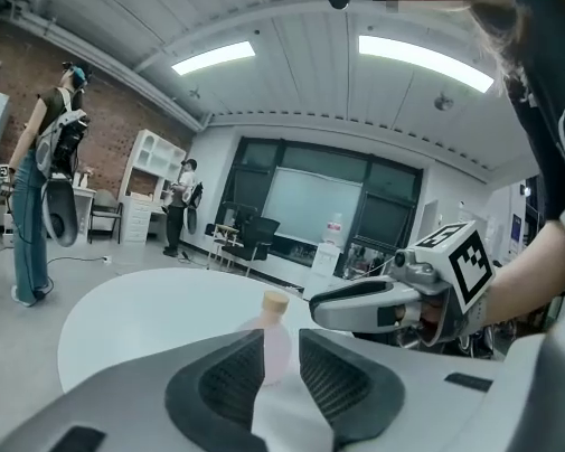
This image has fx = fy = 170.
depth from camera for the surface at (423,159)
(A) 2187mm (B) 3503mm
A
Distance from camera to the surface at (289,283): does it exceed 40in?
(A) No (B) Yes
B
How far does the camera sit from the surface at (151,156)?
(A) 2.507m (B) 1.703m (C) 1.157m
A
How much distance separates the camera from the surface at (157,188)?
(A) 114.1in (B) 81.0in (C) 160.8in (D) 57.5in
A
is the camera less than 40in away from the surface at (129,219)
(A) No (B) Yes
A
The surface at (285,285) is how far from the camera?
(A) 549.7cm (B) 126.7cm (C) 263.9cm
C
